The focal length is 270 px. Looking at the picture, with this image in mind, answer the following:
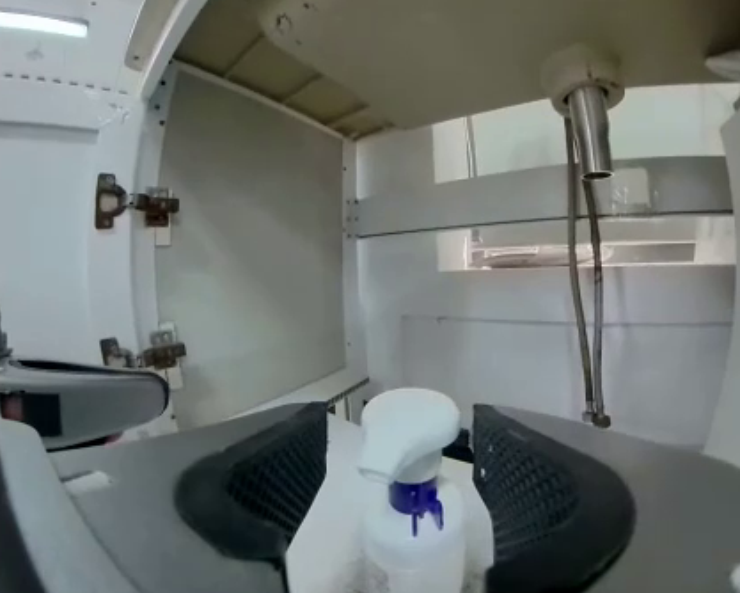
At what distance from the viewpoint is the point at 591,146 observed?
16.8 cm

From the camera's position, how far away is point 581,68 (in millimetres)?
141

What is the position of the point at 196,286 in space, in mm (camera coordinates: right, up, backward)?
(-237, 10, -337)

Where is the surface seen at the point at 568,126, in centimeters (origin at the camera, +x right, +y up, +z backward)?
(28.2, 24.0, -27.7)

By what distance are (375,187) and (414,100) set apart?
28.8 centimetres

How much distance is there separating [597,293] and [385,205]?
40.1cm

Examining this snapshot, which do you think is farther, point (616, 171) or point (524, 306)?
point (524, 306)

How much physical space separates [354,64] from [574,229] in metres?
0.346

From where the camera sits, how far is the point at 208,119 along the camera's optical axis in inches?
12.42

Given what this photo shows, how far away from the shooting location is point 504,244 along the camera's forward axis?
501mm

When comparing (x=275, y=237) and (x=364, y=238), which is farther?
(x=364, y=238)

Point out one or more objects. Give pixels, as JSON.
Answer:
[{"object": "translucent plastic spray bottle", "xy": [410, 558]}]

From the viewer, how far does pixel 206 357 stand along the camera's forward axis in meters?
0.353

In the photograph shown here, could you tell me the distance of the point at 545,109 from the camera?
45.5 centimetres

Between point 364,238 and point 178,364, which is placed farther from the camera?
point 364,238

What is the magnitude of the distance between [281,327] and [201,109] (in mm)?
363

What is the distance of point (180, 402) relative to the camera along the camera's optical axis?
320 mm

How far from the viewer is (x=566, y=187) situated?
12.13 inches
